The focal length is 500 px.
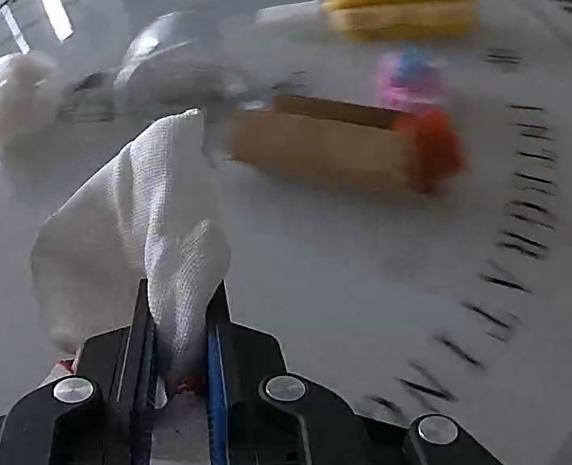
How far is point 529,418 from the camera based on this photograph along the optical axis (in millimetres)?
180

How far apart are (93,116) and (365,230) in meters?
0.217

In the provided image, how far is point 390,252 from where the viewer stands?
0.240 meters

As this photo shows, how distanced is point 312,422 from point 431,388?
0.453 ft

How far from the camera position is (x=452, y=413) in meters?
0.187

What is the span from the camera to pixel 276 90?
0.328m

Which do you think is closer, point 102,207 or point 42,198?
point 102,207

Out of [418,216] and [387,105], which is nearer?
[418,216]

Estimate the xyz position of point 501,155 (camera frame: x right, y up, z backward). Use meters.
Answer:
(0.128, 0.041, -0.269)

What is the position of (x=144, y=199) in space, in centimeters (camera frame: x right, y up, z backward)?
(-3.5, 0.8, -11.9)

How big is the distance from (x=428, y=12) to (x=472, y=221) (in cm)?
16.4

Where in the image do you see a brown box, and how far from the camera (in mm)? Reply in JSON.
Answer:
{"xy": [325, 144], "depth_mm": 232}

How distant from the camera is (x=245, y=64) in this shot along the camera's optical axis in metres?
0.354

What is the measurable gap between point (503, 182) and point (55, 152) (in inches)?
11.39

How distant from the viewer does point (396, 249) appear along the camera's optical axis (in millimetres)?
240

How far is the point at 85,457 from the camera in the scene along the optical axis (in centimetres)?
6.7

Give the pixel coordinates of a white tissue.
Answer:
(150, 223)

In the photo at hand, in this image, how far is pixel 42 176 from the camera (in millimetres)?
302

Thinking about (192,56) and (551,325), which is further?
(192,56)
